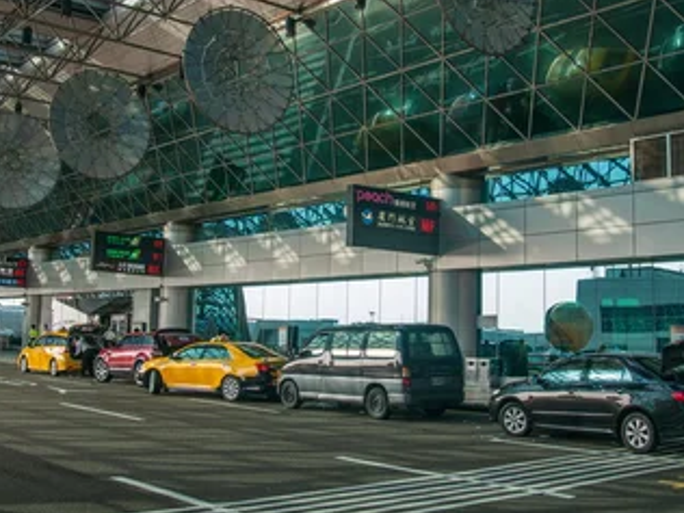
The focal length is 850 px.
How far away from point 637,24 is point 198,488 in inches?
731

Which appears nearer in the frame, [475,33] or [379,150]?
[475,33]

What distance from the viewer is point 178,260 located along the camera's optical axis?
40.7m

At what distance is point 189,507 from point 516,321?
25050mm

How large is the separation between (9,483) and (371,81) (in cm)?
2266

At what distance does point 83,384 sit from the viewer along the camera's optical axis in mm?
27850

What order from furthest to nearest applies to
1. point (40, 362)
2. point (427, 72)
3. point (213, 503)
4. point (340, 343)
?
point (40, 362)
point (427, 72)
point (340, 343)
point (213, 503)

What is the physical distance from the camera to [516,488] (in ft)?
33.4

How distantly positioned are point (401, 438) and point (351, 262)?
1696 centimetres

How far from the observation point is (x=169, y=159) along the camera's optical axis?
134 feet

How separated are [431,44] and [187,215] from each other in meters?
17.5

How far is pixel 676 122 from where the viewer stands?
22.6 metres

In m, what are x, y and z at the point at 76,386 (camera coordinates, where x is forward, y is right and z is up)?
(26.51, -8.17, -3.98)

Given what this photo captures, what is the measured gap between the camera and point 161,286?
137ft

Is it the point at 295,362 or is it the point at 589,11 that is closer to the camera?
the point at 295,362

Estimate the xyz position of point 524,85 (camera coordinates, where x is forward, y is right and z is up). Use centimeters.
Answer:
(2561, 557, 521)

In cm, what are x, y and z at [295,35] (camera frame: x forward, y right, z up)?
(3251, -179, 854)

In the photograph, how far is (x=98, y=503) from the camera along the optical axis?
8.79m

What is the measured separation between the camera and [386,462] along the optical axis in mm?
11971

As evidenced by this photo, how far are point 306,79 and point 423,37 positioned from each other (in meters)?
6.22

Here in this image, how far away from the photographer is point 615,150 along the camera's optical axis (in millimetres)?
25375

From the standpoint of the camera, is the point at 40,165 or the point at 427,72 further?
the point at 40,165

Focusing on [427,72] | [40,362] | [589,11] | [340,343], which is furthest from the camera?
[40,362]
